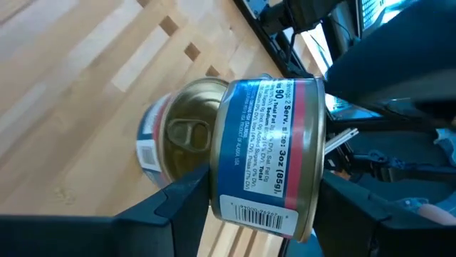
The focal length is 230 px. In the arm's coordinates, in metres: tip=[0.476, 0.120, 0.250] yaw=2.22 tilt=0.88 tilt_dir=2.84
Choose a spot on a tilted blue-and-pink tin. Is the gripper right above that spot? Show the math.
Tilted blue-and-pink tin: pixel (267, 154)
Spot straight below the gripper: (157, 166)
Error right in the image ≈ -0.016 m (measured parallel to the ground, though from here the point appears right of the landing spot)
Error up in the image ≈ 0.007 m
Image right, in the arm's axes = (cos(yaw), sin(yaw)) = (cos(2.22), sin(2.22)) = (-0.605, 0.797)
Image up, in the arm's axes = (-sin(yaw), cos(yaw)) = (-0.797, -0.605)
Move = error right × image right + error up × image up = -0.016 × (-0.605, 0.797) + 0.007 × (-0.797, -0.605) = (0.004, -0.017) m
New position = tip + move = (0.476, 0.120) + (0.004, -0.017) = (0.480, 0.103) m
Length of the move = √(0.004² + (-0.017)²) = 0.017 m
Lined up (within 0.02 m)? 0.017 < 0.02, so yes
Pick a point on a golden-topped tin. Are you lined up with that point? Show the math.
Golden-topped tin: pixel (181, 139)
Spot straight below the gripper: (157, 166)
Error right in the image ≈ -0.009 m (measured parallel to the ground, though from here the point appears right of the landing spot)
Error up in the image ≈ 0.017 m
Image right, in the arm's axes = (cos(yaw), sin(yaw)) = (cos(2.22), sin(2.22)) = (-0.605, 0.797)
Image up, in the arm's axes = (-sin(yaw), cos(yaw)) = (-0.797, -0.605)
Move = error right × image right + error up × image up = -0.009 × (-0.605, 0.797) + 0.017 × (-0.797, -0.605) = (-0.008, -0.017) m
New position = tip + move = (0.476, 0.120) + (-0.008, -0.017) = (0.468, 0.103) m
Length of the move = √((-0.008)² + (-0.017)²) = 0.019 m
Lined up (within 0.02 m)? 0.019 < 0.02, so yes
